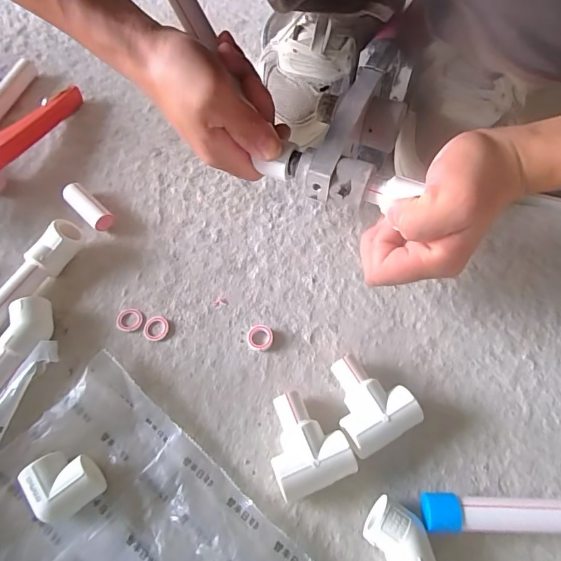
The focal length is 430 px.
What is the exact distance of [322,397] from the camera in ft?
1.089

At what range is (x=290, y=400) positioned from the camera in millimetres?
307

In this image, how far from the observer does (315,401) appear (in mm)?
330

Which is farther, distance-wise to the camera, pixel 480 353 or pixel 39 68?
pixel 39 68

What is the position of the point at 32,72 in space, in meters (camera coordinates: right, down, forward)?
(-0.288, -0.241, 0.497)

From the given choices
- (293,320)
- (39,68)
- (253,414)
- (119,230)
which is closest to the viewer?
(253,414)

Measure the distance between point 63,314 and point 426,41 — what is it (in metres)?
0.415

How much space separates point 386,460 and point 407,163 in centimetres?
26.3

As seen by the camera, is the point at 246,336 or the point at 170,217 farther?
the point at 170,217

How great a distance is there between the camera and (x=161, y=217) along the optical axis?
16.10 inches

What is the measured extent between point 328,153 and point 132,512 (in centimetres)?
28.8

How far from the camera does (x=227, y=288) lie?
1.230 feet

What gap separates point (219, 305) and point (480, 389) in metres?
0.221

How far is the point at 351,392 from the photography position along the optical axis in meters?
0.315

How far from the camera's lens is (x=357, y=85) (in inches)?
13.78

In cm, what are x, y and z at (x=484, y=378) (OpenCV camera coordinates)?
(16.2, 7.8, 34.0)

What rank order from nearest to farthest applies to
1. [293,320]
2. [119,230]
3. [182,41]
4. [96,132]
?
1. [182,41]
2. [293,320]
3. [119,230]
4. [96,132]

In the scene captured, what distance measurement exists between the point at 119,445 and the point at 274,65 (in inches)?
14.89

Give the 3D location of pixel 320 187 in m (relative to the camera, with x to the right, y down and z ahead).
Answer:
(0.031, -0.071, 0.326)

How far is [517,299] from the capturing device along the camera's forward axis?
0.370 metres

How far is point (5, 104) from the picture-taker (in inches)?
18.49

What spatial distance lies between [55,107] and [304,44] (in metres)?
0.265

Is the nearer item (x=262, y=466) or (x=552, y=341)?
(x=262, y=466)
